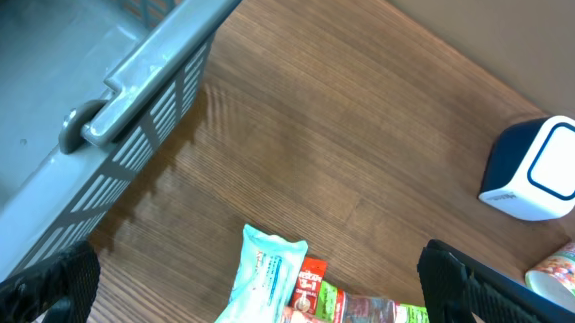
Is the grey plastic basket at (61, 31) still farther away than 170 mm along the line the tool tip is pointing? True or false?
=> True.
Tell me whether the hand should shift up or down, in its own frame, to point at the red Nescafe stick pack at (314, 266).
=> Down.
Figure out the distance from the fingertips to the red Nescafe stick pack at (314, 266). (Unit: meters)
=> 0.317 m.
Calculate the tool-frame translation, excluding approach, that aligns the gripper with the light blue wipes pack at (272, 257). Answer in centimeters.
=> Right 1.4 cm; down 20.6 cm.
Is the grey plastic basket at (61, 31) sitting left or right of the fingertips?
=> Left.
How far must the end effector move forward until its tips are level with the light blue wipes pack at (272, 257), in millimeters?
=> 204 mm.
